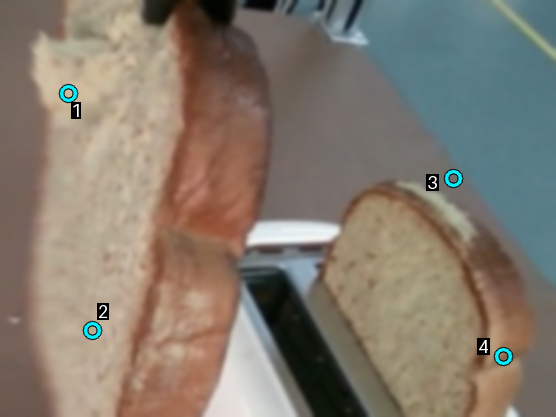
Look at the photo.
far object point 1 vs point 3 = point 3
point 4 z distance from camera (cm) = 29.1
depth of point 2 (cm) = 15.2
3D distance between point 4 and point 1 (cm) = 18.9
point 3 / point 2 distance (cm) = 72.0
